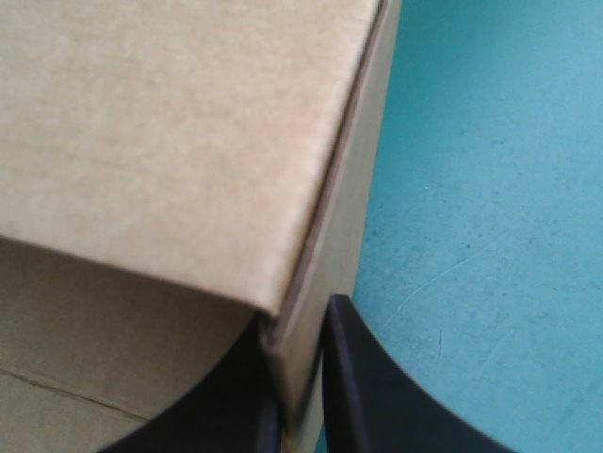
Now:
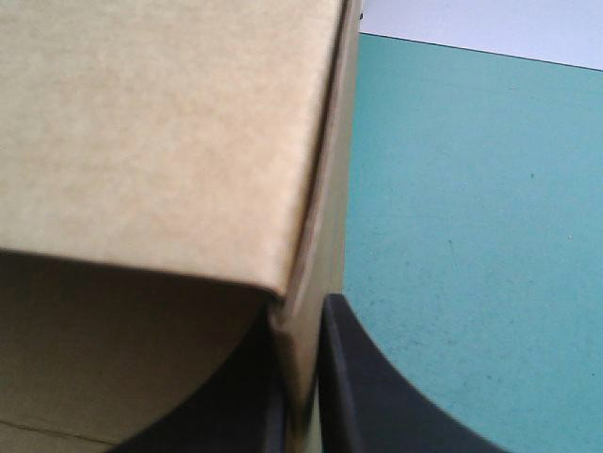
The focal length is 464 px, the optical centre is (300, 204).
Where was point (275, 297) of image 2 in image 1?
on the gripper
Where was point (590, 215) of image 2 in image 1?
out of view
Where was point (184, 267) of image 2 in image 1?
moved
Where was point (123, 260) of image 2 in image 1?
moved
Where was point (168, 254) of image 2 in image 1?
moved
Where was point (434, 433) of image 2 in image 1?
on the gripper
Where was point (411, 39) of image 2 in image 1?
out of view
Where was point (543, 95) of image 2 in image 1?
out of view
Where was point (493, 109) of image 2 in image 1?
out of view
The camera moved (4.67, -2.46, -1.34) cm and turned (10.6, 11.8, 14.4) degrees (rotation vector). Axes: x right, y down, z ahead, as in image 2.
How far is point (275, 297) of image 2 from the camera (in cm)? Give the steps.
In image 1: it moves with the camera, so can't triangulate
Estimated depth ≈ 7.3 cm
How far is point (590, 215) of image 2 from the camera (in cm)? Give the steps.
In image 1: out of view, so can't triangulate
Estimated depth ≈ 32.6 cm
